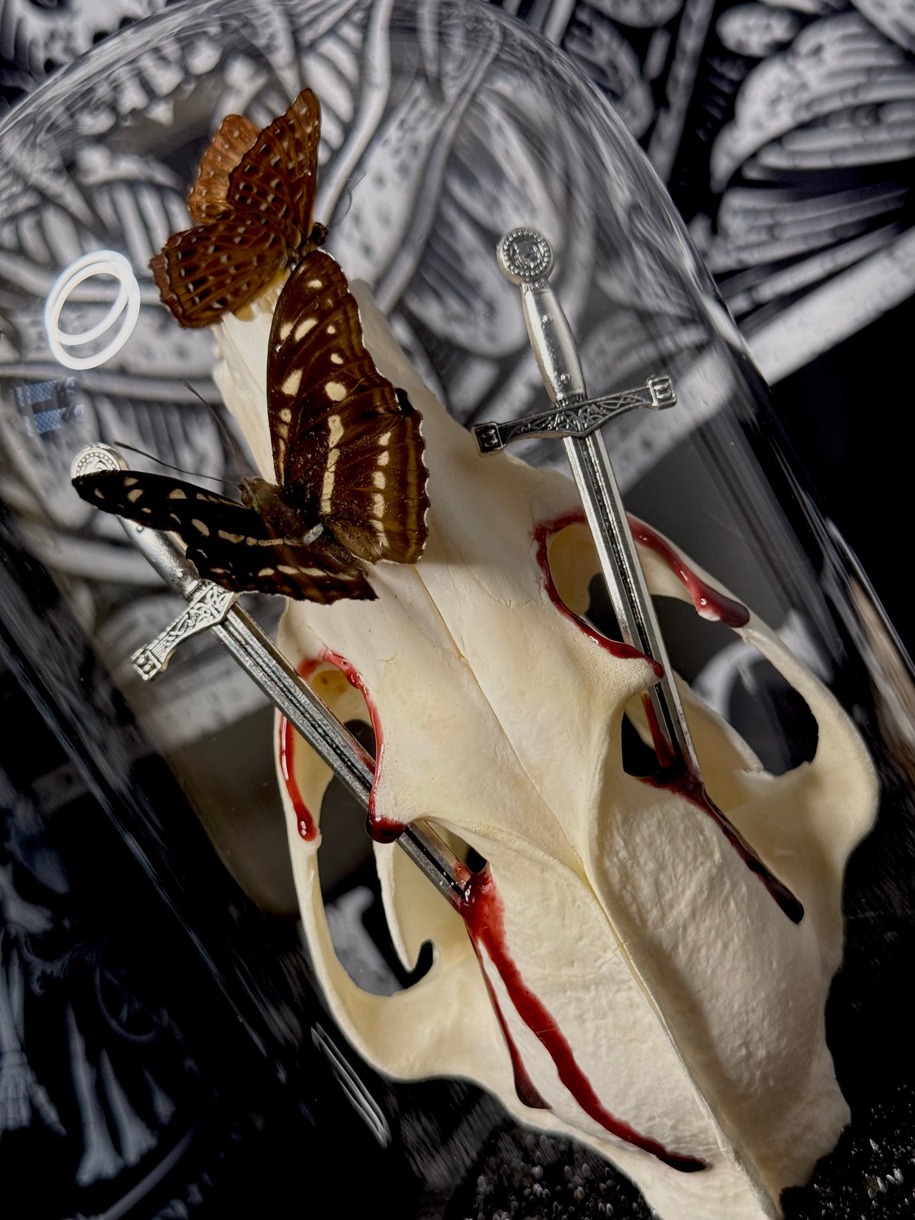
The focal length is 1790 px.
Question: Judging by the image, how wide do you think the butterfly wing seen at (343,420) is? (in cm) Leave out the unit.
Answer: 2.0

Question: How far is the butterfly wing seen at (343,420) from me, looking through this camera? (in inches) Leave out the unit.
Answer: 9.9

